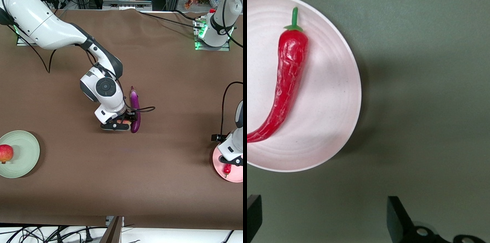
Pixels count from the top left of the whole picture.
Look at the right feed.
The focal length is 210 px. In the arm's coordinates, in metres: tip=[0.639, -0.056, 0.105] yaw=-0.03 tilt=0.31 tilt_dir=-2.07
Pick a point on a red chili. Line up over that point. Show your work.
Red chili: at (279, 89)
Going straight down, the gripper lands at: (339, 147)
Error right in the image ≈ -0.065 m
Error up in the image ≈ 0.067 m
Image right, in the arm's axes = (cos(yaw), sin(yaw)) = (cos(-0.03), sin(-0.03)) = (1.000, -0.030)
Image up, in the arm's axes = (-sin(yaw), cos(yaw)) = (0.030, 1.000)
Move = error right × image right + error up × image up = -0.065 × (1.000, -0.030) + 0.067 × (0.030, 1.000) = (-0.063, 0.069) m
Target = tip + move = (0.639, -0.056) + (-0.063, 0.069) = (0.576, 0.013) m
Distance to move = √((-0.063)² + 0.069²) = 0.093 m
Lined up before the move (within 0.02 m)? 0.093 ≥ 0.02, so no
